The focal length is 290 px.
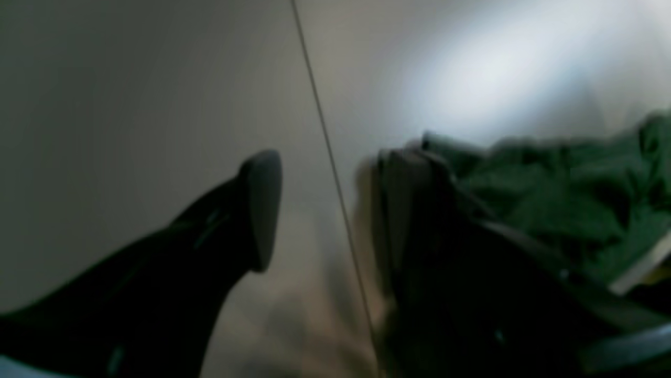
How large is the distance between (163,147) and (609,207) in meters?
0.377

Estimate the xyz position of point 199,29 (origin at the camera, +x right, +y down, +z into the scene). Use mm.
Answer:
(-81, -93, 161)

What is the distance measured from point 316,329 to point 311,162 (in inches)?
3.83

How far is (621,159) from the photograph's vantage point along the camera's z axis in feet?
0.948

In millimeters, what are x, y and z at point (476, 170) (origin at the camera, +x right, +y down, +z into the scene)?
(105, -17, 220)

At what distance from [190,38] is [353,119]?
0.105 metres

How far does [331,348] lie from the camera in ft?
0.538

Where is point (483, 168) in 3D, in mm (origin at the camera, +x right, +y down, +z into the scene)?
(111, -19, 223)

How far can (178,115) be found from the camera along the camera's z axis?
0.150 m

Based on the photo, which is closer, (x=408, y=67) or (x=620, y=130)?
(x=408, y=67)

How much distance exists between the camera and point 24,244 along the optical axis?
12.0cm

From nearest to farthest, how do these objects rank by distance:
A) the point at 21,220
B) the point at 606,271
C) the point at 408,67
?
the point at 21,220 → the point at 408,67 → the point at 606,271

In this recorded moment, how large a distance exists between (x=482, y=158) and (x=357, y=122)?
10.8cm

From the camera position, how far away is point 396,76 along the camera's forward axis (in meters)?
0.209

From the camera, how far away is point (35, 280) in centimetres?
12.0

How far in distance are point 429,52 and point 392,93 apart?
55 mm

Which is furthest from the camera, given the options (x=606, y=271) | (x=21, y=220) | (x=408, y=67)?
(x=606, y=271)

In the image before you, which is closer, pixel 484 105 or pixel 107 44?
pixel 107 44

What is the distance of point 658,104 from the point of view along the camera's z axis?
35.6 centimetres

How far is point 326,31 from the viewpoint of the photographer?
19.2cm

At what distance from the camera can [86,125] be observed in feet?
0.441

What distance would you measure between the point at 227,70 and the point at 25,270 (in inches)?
5.22
